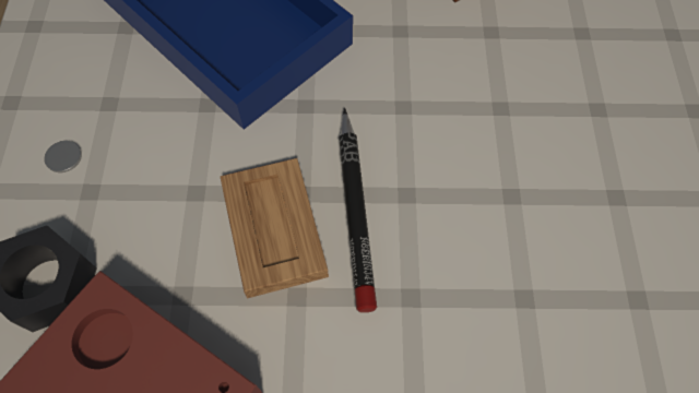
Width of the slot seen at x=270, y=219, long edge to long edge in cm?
1.7 cm
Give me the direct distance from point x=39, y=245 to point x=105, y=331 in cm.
5.2 cm
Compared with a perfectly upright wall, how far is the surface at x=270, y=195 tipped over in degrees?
90 degrees
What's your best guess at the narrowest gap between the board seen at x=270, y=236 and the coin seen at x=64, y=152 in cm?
7.6 cm
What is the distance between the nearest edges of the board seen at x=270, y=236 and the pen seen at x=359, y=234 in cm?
1.1 cm
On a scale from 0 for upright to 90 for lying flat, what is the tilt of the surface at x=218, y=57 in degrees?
90 degrees
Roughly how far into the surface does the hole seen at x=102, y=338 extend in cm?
0.7 cm
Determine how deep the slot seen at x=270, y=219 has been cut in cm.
0.4 cm
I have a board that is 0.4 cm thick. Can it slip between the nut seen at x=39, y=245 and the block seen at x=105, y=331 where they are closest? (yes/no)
yes
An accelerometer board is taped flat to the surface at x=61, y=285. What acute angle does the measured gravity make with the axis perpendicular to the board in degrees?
1 degree
